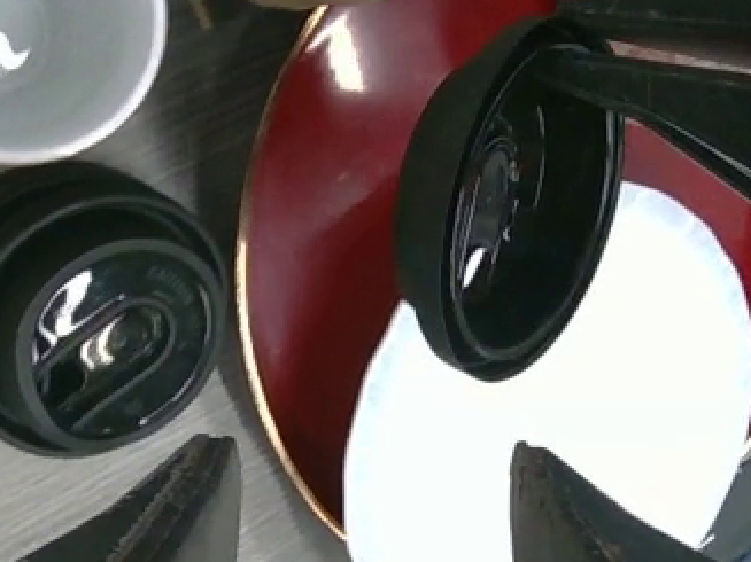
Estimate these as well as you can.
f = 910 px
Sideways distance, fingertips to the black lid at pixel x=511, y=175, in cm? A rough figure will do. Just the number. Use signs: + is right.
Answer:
3
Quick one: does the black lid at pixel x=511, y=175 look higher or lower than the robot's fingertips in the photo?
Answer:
higher
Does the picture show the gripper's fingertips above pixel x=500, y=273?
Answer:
no
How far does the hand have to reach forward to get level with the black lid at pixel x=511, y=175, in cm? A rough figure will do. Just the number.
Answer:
10
